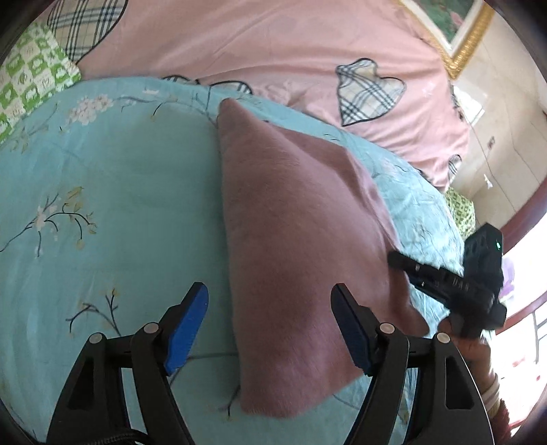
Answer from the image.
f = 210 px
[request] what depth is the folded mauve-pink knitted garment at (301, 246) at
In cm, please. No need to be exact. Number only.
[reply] 15
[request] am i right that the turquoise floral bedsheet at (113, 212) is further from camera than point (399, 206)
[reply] no
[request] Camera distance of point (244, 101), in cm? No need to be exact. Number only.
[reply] 30
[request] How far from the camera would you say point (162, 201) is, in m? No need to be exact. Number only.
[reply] 0.18
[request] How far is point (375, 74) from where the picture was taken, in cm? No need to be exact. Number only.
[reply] 31
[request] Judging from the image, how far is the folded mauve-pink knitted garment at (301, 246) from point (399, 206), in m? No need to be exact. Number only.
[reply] 0.33
